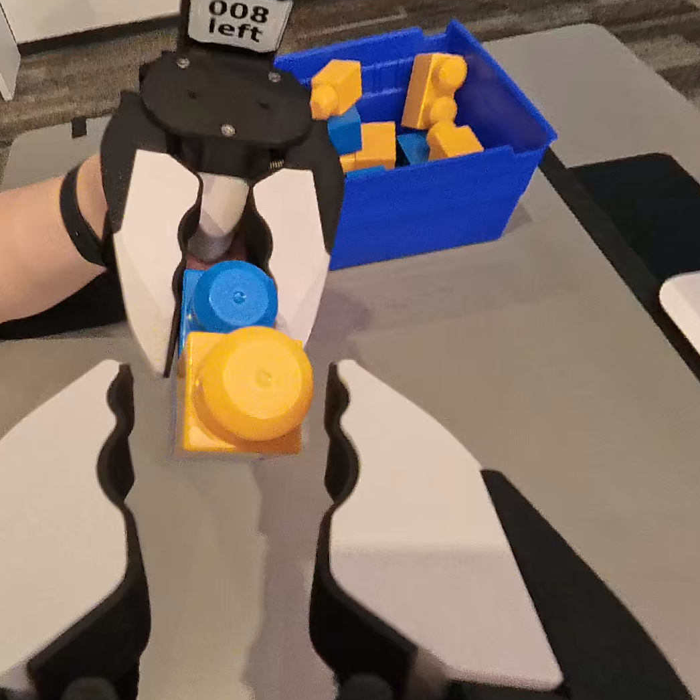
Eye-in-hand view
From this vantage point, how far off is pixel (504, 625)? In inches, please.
Roughly 2.8 inches.

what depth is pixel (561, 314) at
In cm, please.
Roughly 48.4 centimeters.

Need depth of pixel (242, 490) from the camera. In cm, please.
I'd estimate 36.8 centimeters.

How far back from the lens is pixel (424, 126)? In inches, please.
Somewhere near 22.9 inches.

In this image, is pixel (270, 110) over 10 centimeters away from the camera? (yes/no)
yes

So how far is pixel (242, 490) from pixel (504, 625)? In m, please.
Around 0.321 meters.

